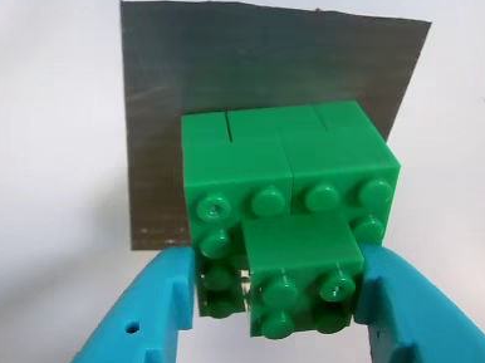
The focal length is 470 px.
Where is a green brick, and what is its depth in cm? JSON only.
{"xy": [305, 256], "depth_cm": 6.2}
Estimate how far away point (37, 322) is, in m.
0.11
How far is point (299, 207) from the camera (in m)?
0.07
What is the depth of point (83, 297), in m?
0.10
